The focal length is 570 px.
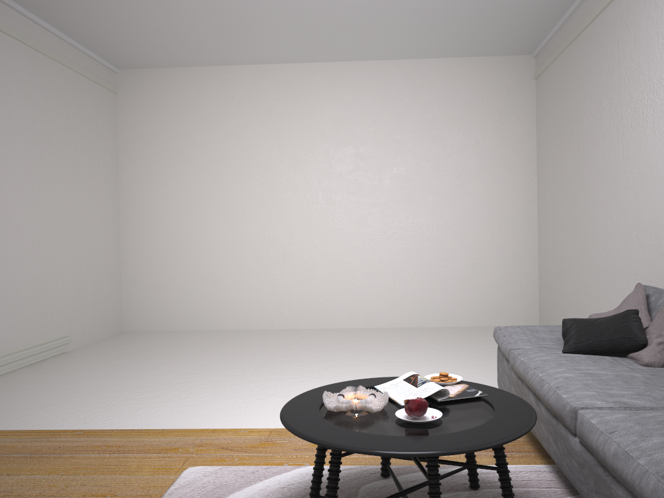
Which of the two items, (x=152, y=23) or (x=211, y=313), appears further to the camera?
(x=211, y=313)

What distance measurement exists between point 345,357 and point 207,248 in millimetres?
2659

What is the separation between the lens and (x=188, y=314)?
7.05m

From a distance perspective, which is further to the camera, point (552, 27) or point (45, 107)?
point (552, 27)

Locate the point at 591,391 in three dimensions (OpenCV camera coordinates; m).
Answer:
(0.96, 0.57, 2.32)

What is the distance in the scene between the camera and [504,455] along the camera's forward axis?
204 centimetres

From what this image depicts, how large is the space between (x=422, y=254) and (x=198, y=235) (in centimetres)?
273

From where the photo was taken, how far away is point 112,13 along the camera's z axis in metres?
5.30

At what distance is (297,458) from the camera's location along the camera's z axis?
284cm

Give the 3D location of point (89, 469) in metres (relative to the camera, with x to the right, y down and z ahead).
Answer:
(-1.27, 1.05, 2.75)

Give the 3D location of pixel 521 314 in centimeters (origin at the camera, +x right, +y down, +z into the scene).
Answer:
(198, 77, 687)

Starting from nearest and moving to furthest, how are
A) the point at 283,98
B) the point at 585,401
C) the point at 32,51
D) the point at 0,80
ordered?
the point at 585,401 < the point at 0,80 < the point at 32,51 < the point at 283,98

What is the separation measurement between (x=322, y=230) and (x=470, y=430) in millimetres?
5197

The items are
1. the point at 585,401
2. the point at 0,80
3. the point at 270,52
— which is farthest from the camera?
the point at 270,52

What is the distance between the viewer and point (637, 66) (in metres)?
4.13

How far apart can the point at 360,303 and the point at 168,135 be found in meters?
3.11

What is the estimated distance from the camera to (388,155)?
6896mm

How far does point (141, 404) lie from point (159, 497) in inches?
61.1

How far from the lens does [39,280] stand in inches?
212

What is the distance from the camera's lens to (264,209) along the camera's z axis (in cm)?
698

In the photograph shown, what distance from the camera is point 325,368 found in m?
4.83

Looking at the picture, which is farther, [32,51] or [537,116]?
[537,116]

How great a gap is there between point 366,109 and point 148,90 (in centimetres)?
267
